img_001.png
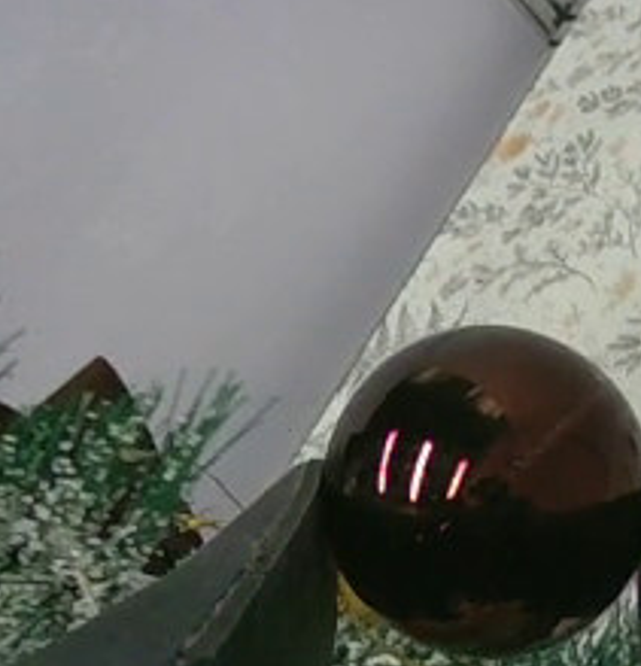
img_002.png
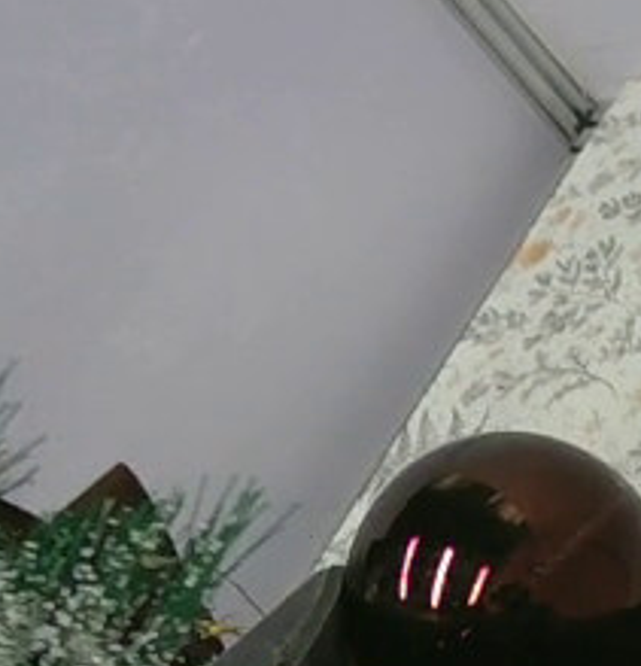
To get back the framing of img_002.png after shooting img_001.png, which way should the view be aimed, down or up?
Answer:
up
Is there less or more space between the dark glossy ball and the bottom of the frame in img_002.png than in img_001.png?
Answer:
less
